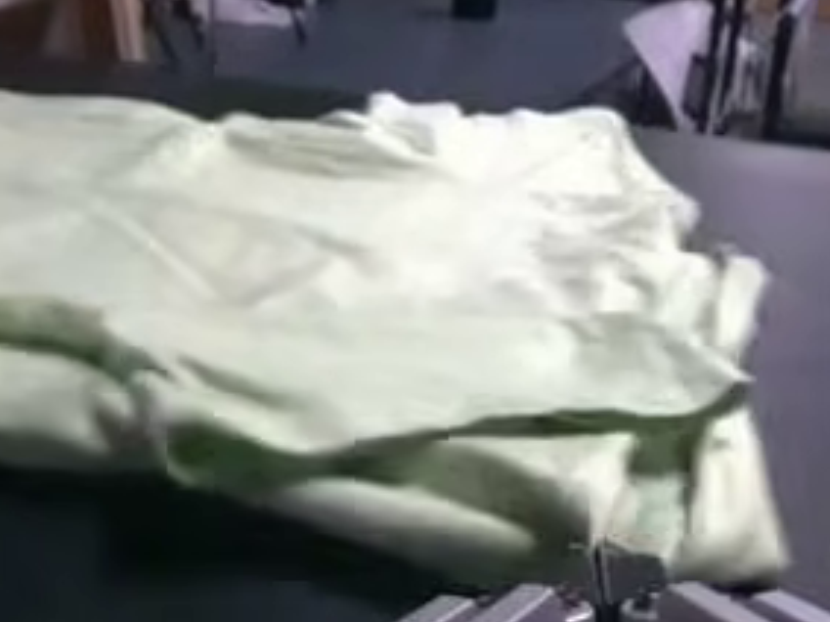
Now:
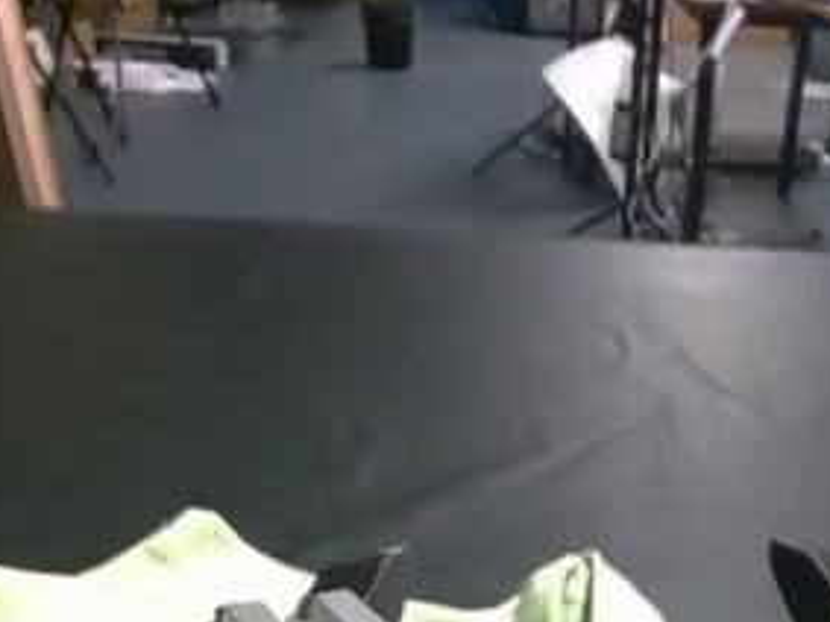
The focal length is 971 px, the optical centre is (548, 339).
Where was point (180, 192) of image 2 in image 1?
hidden
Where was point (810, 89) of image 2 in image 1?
out of view
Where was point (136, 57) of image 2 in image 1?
out of view
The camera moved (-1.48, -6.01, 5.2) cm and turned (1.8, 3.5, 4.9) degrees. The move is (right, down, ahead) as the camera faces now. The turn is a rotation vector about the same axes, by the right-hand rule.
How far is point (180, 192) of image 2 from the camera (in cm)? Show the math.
Same point in image 1: hidden, so can't triangulate
Estimated depth ≈ 314.2 cm
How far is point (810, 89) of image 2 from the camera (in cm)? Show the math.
Same point in image 1: out of view, so can't triangulate
Estimated depth ≈ 391.2 cm
